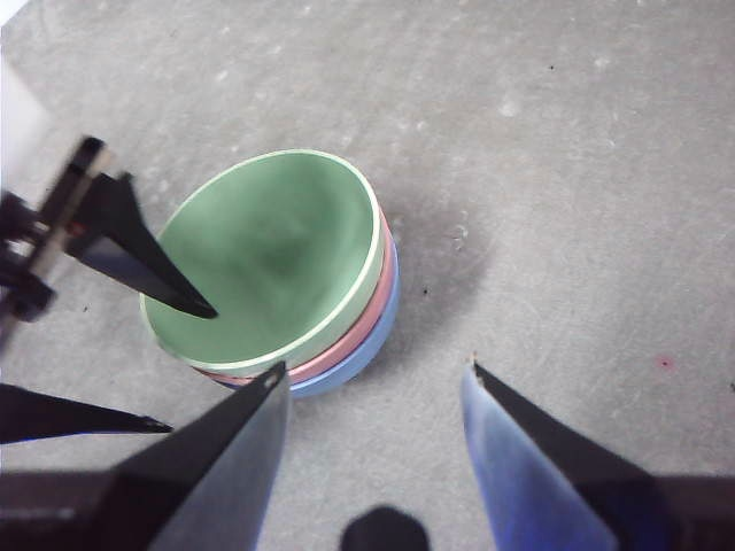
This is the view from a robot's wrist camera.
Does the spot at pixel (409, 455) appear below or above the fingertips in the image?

below

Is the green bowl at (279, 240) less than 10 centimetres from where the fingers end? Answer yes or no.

no

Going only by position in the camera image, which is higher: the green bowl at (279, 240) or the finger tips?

the green bowl at (279, 240)

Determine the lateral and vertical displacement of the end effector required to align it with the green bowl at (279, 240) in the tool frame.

6.8 centimetres to the left, 3.8 centimetres down

